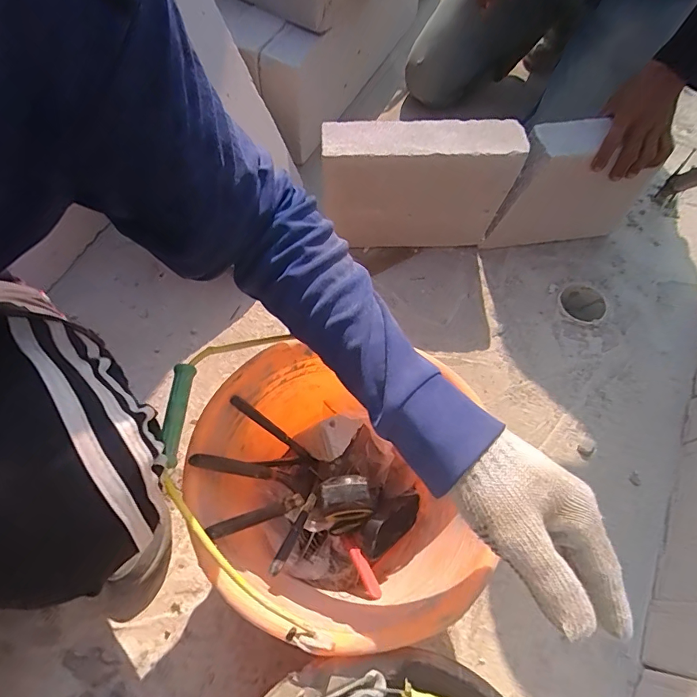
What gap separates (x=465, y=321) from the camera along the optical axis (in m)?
0.755

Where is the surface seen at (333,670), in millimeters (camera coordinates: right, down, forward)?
(-12, 262, 367)

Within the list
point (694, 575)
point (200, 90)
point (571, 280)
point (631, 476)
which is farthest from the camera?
point (571, 280)

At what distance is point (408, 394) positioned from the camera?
12.06 inches

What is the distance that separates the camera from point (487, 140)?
0.634 metres

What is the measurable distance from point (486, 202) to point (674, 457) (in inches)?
18.17

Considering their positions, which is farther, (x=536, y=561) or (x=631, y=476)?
(x=631, y=476)

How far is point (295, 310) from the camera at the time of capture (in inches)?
14.21

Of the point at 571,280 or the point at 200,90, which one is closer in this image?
the point at 200,90

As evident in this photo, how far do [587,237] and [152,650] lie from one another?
0.897 metres

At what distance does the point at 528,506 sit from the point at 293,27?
787 millimetres

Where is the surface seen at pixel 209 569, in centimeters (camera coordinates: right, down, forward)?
(-11.7, 18.7, 38.2)

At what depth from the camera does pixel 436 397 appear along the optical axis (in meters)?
0.301

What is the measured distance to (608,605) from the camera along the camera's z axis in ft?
0.938

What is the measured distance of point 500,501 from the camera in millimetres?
274

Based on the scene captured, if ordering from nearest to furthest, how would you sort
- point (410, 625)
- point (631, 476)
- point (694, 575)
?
point (410, 625)
point (694, 575)
point (631, 476)

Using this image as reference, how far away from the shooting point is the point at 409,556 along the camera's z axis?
55.9 cm

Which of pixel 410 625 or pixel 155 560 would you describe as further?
pixel 155 560

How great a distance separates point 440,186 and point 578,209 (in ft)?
0.801

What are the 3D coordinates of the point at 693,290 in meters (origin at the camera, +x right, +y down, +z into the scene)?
(0.589, -0.100, 0.771)

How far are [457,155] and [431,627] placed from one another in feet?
1.862

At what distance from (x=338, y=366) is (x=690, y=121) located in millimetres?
1065

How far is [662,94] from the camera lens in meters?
0.668
